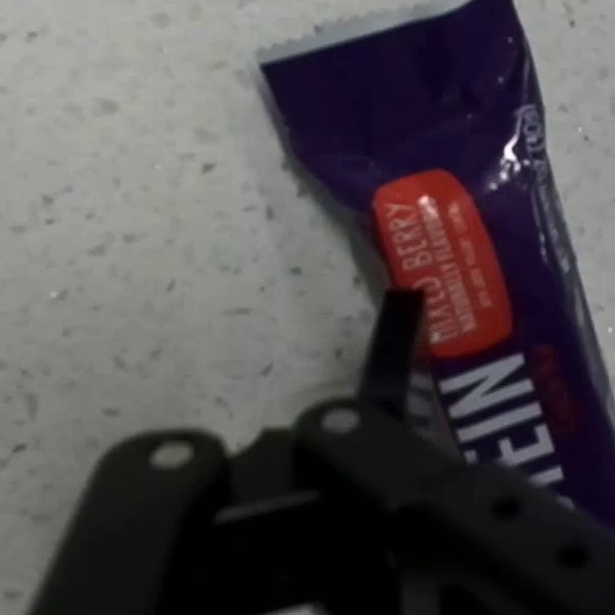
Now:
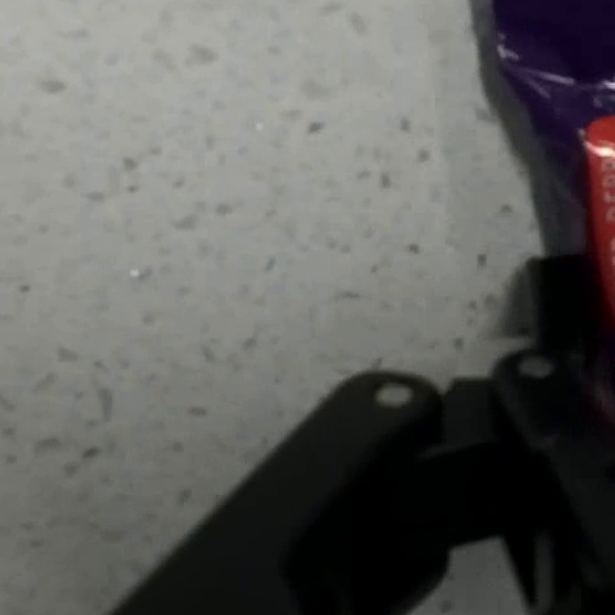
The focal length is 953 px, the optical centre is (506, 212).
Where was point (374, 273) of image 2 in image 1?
[262, 292]
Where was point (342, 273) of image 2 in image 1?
[235, 292]
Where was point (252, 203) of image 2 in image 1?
[155, 233]
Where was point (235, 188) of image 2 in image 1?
[139, 220]
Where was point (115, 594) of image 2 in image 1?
[44, 571]
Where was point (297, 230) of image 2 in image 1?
[194, 256]
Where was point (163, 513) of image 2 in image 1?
hidden
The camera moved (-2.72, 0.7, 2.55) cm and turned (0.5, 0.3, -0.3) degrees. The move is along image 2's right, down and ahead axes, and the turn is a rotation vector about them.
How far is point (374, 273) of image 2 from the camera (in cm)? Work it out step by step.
In image 1: (262, 292)
Lens distortion: small
With the camera's turn undone = (262, 292) rotated by (-0.5, -0.3, 0.3) degrees = (256, 299)
Parallax in x = 256 − 374 = -118 px
Pixels from centre = 256 − 506 = -250 px
Depth = (focal length × move right − pixels from centre × move ahead) ÷ parallax = (953 × (-2.72) − (-250) × 2.55) ÷ (-118) = (-2592.16 − (-637.5)) ÷ (-118) = -1954.66 ÷ (-118) = 16.6 cm
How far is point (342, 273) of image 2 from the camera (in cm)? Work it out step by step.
In image 1: (235, 292)
Lens distortion: small
With the camera's turn undone = (235, 292) rotated by (-0.5, -0.3, 0.3) degrees = (229, 299)
Parallax in x = 229 − 342 = -113 px
Pixels from centre = 229 − 506 = -277 px
Depth = (focal length × move right − pixels from centre × move ahead) ÷ parallax = (953 × (-2.72) − (-277) × 2.55) ÷ (-113) = (-2592.16 − (-706.35)) ÷ (-113) = -1885.81 ÷ (-113) = 16.7 cm
